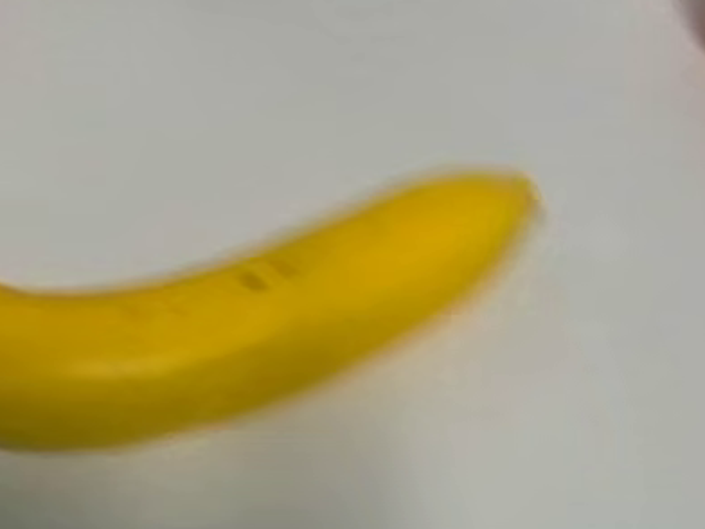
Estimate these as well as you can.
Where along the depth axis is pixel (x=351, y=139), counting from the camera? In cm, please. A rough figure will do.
Around 37 cm
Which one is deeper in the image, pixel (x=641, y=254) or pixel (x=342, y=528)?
Pixel (x=641, y=254)
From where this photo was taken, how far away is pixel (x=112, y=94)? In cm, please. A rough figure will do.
Around 36 cm
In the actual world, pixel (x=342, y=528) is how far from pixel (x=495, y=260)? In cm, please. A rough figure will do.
Around 8 cm
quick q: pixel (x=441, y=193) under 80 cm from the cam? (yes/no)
Yes
